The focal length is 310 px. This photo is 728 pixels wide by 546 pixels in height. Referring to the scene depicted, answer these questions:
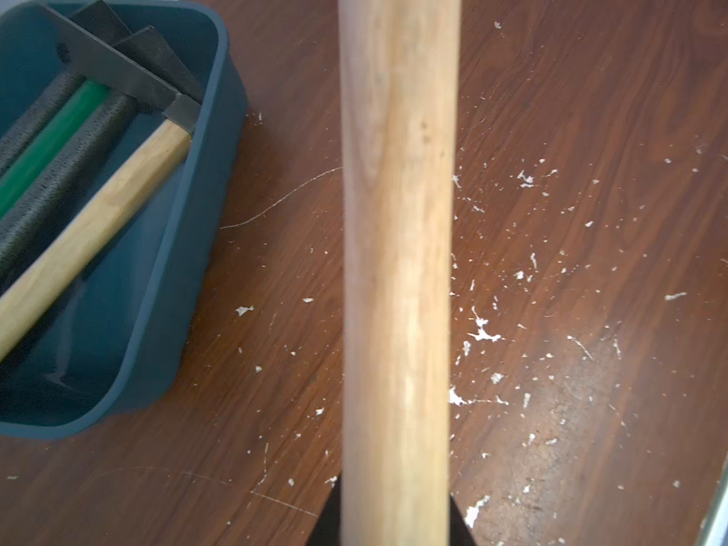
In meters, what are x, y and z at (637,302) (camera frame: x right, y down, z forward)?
(0.232, 0.024, 0.243)

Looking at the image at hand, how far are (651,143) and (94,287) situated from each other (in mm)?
546

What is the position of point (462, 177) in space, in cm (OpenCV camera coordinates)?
(9.6, -8.5, 29.9)

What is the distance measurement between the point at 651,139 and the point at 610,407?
244 millimetres

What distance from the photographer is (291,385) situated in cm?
25.9

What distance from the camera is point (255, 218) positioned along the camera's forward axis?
313 millimetres

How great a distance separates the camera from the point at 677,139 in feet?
0.932

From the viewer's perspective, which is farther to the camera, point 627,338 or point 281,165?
point 281,165

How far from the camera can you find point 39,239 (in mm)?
300

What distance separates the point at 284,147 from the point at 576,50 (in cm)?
32.4

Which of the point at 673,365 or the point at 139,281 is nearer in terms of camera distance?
the point at 673,365

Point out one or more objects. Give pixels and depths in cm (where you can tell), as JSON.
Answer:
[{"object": "small hoe", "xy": [396, 283]}, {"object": "storage box", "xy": [212, 155], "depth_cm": 27.6}]

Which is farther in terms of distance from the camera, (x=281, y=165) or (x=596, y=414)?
(x=281, y=165)

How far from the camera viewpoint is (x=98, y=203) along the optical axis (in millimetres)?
272

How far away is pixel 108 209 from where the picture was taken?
275 mm

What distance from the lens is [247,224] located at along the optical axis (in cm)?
31.2

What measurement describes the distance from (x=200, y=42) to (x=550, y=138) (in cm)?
34.5

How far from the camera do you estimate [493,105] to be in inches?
12.56
